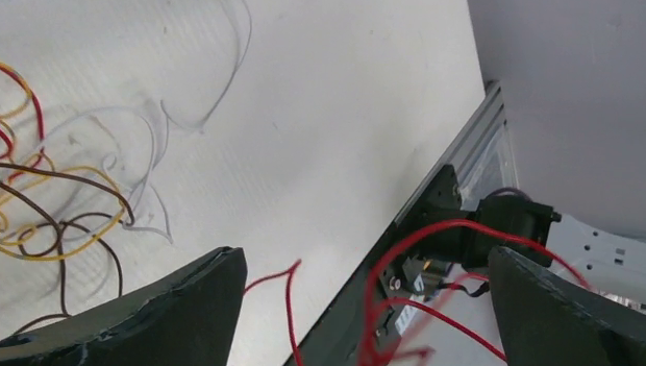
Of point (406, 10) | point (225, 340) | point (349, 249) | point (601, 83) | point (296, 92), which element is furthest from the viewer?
point (601, 83)

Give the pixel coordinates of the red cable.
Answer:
(290,312)

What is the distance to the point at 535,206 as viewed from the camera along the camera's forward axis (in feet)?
1.417

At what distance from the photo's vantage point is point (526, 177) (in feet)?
2.550

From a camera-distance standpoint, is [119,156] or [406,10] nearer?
[119,156]

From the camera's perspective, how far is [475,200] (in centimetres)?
64.3

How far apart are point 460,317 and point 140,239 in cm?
48.7

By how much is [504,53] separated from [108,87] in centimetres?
56.8

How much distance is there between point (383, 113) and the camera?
0.460 m

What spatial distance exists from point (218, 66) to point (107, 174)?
0.102 m

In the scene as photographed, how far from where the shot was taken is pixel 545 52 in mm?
619

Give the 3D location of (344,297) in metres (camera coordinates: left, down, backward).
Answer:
(-0.021, 0.111, -0.431)

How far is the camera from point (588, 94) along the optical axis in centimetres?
62.5

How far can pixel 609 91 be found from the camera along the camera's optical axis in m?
0.606

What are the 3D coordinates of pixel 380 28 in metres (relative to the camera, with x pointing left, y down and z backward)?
(-0.058, -0.152, -0.446)

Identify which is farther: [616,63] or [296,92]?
[616,63]

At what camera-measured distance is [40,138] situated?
24.0 cm

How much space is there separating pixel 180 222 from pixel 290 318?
0.135 metres
